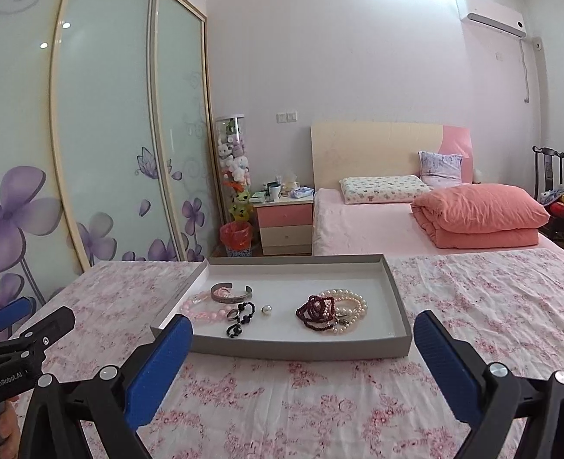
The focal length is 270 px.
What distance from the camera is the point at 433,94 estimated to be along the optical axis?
1.871m

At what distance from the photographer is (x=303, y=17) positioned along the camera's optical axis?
1.806 m

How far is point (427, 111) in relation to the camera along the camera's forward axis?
76.25 inches

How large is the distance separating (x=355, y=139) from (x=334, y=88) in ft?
1.584

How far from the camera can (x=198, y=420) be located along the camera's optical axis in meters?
0.208

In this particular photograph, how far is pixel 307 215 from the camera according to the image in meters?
2.036

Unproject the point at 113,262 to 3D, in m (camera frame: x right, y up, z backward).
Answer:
(-0.451, -0.082, -0.604)

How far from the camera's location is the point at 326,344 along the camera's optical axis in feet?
0.850

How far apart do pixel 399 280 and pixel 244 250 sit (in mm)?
1770

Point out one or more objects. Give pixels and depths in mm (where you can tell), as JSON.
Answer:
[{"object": "silver bangle", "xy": [231, 293]}, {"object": "tray", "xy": [397, 303], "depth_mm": 318}]

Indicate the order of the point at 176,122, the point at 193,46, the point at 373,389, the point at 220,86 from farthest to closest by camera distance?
the point at 220,86 → the point at 193,46 → the point at 176,122 → the point at 373,389

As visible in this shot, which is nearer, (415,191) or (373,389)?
(373,389)

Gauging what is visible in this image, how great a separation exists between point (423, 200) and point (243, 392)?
1404 mm

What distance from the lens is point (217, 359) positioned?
0.959 ft

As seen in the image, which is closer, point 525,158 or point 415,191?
point 415,191

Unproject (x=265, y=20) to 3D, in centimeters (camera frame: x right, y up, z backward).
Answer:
(-19.2, 187.1, -184.9)

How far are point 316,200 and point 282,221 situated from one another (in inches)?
12.45

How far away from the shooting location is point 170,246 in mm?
1617
